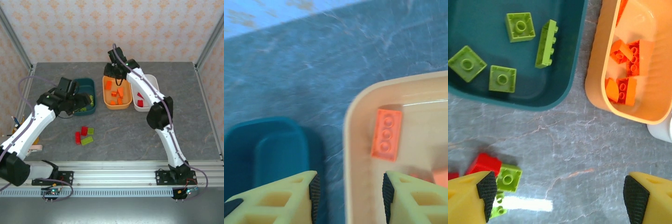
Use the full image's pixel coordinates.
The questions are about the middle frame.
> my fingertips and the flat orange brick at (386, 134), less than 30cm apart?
Yep.
